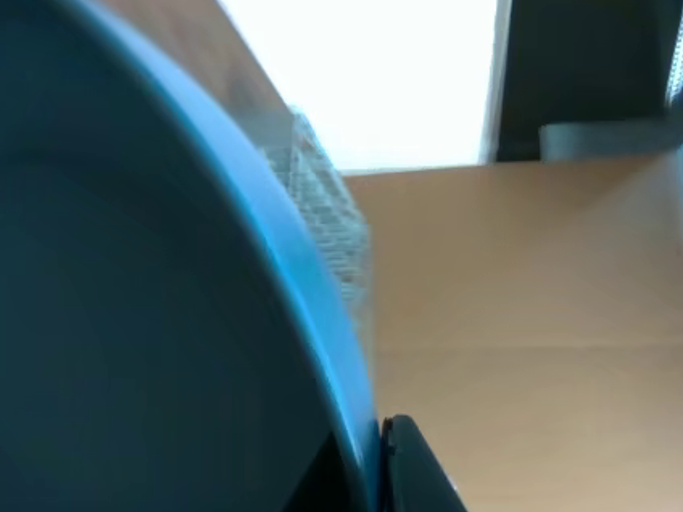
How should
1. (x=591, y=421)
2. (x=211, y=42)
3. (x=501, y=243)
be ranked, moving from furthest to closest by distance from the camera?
1. (x=501, y=243)
2. (x=591, y=421)
3. (x=211, y=42)

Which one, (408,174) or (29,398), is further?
(408,174)

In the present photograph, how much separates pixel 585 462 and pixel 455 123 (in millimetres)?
720

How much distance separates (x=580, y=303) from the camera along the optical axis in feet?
3.50

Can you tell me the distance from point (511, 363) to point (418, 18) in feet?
2.32

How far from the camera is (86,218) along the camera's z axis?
0.12 meters

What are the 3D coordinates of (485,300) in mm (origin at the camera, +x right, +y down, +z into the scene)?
(314, 96, 1122)

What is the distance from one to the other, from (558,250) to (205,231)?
43.61 inches

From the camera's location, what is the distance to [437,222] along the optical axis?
118.7 cm

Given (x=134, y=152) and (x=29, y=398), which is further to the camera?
(x=29, y=398)

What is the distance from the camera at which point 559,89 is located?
96.8cm

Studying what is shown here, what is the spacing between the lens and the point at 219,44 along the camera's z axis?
2.237 feet

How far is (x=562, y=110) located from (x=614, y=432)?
2.146 ft

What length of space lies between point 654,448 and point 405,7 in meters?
0.93

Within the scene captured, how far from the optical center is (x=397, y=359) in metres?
1.14

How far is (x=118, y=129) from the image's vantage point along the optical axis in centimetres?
10.7

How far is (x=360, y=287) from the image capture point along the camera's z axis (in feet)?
3.64

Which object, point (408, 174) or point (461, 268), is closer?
point (461, 268)

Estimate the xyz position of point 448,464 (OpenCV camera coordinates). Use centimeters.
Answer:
(22.3, 43.2, 106.9)

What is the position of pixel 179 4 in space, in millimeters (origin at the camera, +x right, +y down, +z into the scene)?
(-178, -278, 585)

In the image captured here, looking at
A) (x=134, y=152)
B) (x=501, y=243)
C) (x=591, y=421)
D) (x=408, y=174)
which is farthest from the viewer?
(x=408, y=174)

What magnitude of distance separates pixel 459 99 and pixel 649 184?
48.9 centimetres

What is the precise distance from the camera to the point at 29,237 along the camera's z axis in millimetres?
123
